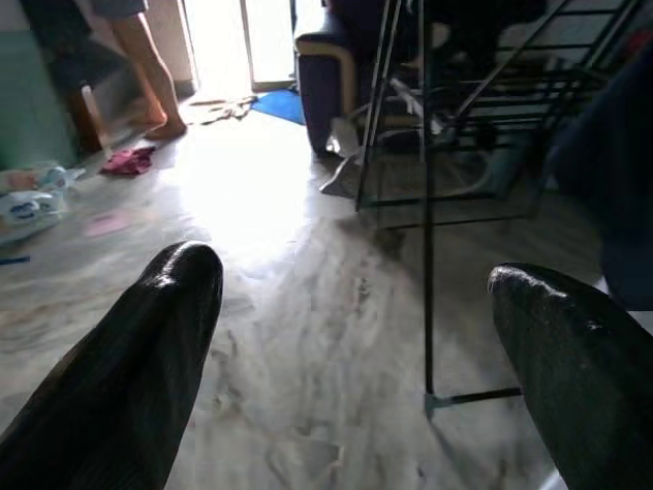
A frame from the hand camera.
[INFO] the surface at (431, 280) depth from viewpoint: 768 millimetres
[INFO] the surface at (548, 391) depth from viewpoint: 78 millimetres
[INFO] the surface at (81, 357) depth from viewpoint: 61 millimetres
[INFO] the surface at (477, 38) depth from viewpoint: 938 millimetres
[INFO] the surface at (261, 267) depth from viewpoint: 1228 millimetres
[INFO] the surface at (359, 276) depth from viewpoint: 1186 millimetres
